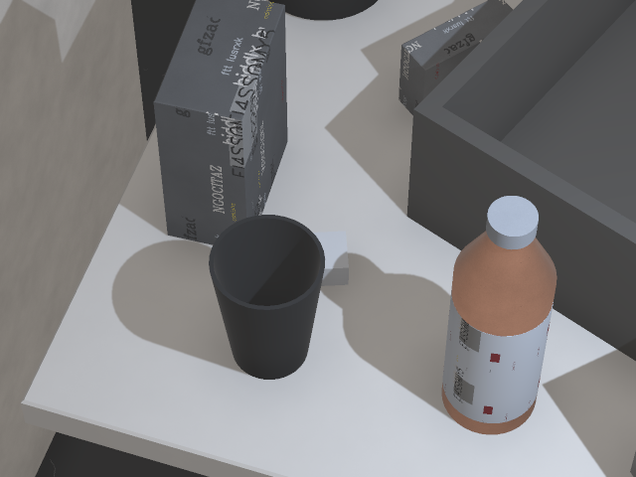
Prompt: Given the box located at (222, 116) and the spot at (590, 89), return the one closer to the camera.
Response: box located at (222, 116)

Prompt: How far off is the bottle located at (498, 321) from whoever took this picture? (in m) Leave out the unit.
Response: 1.19

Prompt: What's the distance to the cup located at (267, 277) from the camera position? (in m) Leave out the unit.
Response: 1.32

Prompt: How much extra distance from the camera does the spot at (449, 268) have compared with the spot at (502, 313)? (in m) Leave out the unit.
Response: 0.19

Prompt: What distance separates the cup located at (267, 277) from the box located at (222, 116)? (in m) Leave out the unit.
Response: 0.12

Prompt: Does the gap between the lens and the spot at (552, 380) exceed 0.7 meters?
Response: Yes.

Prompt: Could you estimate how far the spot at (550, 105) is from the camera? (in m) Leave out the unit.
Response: 1.46

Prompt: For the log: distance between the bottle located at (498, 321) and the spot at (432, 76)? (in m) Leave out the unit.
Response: 0.28

